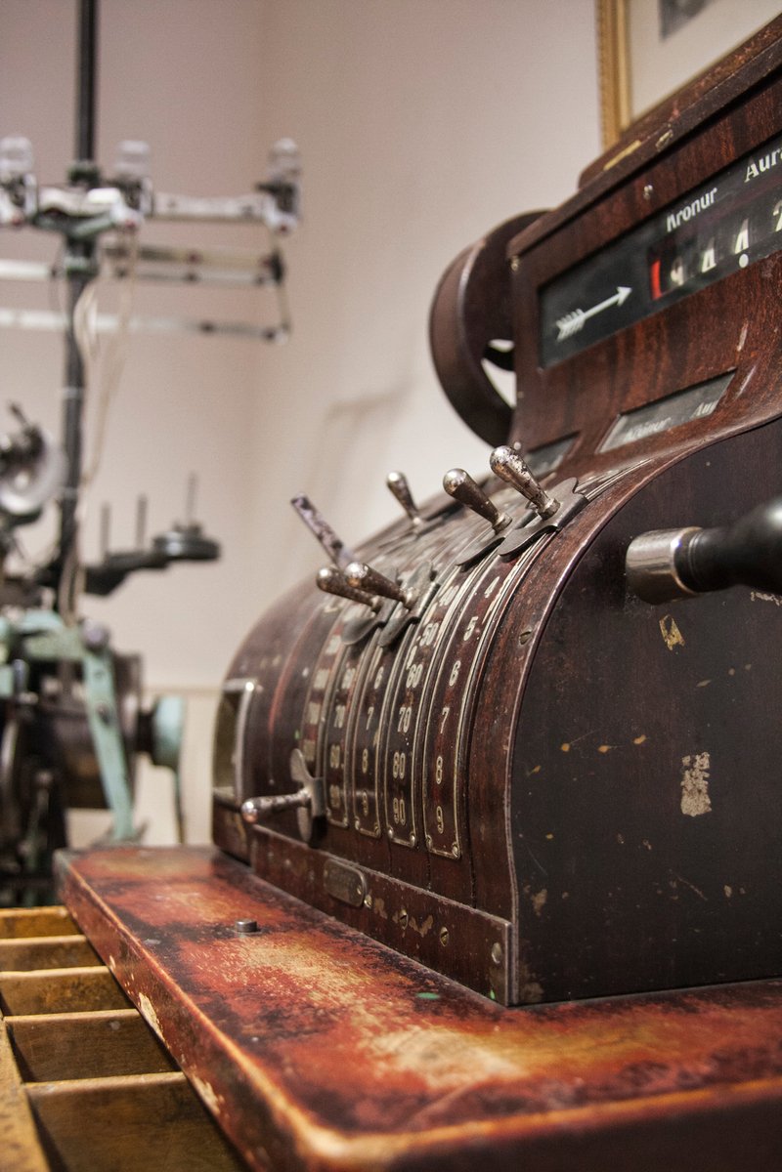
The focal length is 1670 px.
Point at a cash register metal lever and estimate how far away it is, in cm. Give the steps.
Position in the image: (293, 801)
Opposite edges: (245, 820), (323, 784)
Size in pixels = √((323 − 245)² + (820 − 784)²) = 86 px
Physical size ≈ 4.7 cm
Distance = focal length × physical size ÷ size in pixels = 1670 × 4.7 ÷ 86 = 91.3 cm
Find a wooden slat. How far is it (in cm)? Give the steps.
Position in the image: (86, 1045)
Opposite edges: (12, 1043), (166, 1050)
Size in pixels = √((166 − 12)² + (1050 − 1043)²) = 154 px
Physical size ≈ 7.7 cm
Distance = focal length × physical size ÷ size in pixels = 1670 × 7.7 ÷ 154 = 83.5 cm
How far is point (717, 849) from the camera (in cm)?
74.8
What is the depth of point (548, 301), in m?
1.03
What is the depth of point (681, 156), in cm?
87.6
